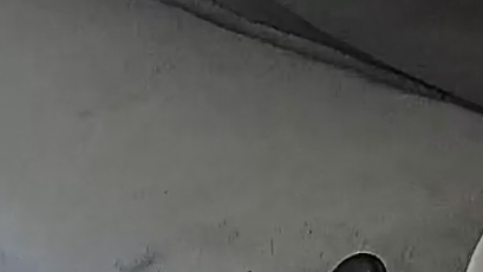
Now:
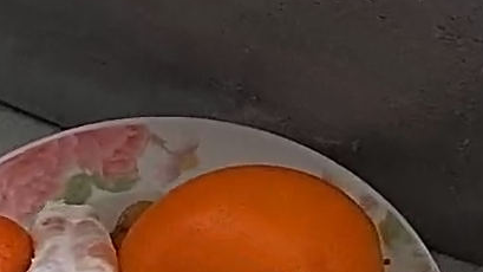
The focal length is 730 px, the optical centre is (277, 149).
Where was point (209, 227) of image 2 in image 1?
out of view
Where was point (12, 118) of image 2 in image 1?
out of view
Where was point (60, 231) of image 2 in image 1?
out of view
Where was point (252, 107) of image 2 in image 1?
out of view
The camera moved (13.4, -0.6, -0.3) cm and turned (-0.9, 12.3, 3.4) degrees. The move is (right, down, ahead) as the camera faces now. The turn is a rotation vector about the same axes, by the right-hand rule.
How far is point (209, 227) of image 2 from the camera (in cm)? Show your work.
Match in image 1: out of view, so can't triangulate
Estimated depth ≈ 18.6 cm
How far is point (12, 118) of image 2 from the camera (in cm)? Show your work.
Match in image 1: out of view, so can't triangulate
Estimated depth ≈ 30.0 cm
